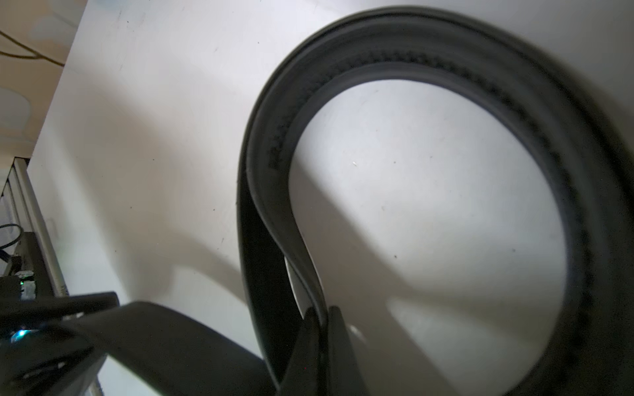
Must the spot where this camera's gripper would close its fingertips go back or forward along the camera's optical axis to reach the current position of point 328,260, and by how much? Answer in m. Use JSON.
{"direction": "forward", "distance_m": 0.025}

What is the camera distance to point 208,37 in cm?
19.1

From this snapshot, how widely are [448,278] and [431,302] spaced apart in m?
0.013

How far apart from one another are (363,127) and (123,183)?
0.788 ft

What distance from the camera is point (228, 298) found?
0.145 metres

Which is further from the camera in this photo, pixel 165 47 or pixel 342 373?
pixel 165 47

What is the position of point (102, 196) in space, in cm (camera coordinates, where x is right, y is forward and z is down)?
(-22.9, 23.4, 0.1)

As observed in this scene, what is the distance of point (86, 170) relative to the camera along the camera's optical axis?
26.0cm

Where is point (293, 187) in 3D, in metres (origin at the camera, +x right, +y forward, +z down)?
(-0.015, 0.133, -0.004)

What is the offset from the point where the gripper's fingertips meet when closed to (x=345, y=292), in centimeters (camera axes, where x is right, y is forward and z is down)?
(1.3, 2.0, -0.4)

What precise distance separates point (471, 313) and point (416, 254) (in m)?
0.029

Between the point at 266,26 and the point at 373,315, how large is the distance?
0.188 m

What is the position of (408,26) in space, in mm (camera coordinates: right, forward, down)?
(40, 98, -70)

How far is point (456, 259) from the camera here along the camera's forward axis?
9.6cm

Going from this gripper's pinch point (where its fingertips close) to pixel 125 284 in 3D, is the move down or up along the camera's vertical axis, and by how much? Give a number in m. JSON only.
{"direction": "down", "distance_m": 0.022}

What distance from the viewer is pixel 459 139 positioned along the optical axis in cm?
9.9

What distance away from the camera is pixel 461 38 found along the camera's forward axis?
0.302ft

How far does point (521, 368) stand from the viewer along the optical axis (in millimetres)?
84

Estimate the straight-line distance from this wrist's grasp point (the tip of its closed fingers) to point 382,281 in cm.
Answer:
3.5

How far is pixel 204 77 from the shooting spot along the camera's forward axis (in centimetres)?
18.5

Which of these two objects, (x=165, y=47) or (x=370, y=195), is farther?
(x=165, y=47)

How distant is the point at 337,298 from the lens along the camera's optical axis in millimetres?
116

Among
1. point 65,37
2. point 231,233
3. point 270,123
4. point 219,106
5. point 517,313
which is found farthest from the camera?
point 65,37

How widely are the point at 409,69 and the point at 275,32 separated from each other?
10.2cm

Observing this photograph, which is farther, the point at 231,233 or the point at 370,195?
the point at 231,233

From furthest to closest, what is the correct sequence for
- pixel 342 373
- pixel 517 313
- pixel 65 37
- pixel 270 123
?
pixel 65 37
pixel 270 123
pixel 517 313
pixel 342 373

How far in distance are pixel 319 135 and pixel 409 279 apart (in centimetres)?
8.4
